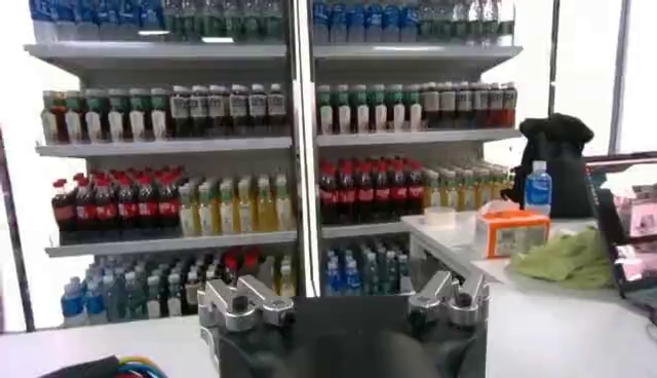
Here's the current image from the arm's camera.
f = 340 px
Which sits closer to the camera, point [313, 137] or point [364, 62], in this frame?
[1] point [364, 62] [2] point [313, 137]
2
As seen in the photo, which lies farther from the camera: point [128, 241] or point [356, 263]?
[1] point [128, 241] [2] point [356, 263]
2
I'm checking: point [562, 199] further than 0.5 metres from the camera?
[1] Yes [2] No
1
From the camera, how far is point [97, 152]?
[1] 2.53 metres [2] 1.20 metres
2
What is the depth value of point [164, 311]?
[1] 0.79 metres [2] 1.30 metres
2
Any idea how far point [562, 199] is from point [313, 137]?
[1] 2.02 metres [2] 1.31 metres [3] 0.85 metres [4] 3.11 metres
3
